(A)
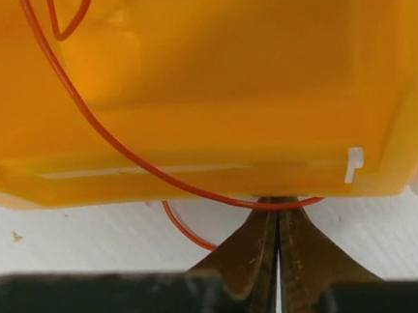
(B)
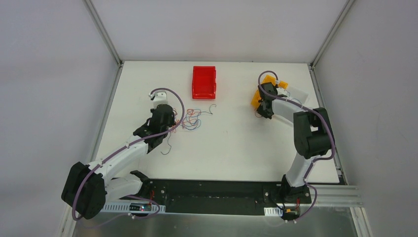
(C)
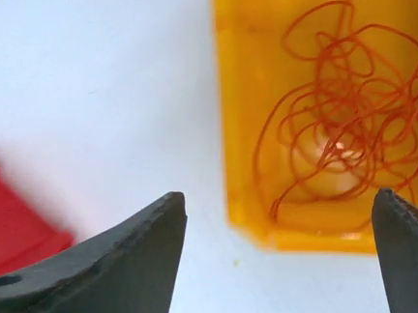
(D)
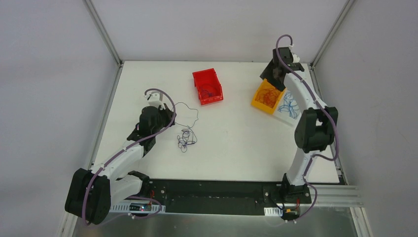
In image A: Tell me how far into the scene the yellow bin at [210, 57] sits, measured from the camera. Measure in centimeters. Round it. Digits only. 14
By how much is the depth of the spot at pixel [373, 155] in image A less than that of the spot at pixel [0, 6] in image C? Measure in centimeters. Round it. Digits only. 26
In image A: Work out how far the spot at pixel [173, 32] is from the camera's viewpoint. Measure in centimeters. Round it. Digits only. 14
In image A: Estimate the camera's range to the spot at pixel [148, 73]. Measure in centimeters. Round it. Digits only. 15
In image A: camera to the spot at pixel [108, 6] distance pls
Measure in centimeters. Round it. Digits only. 14
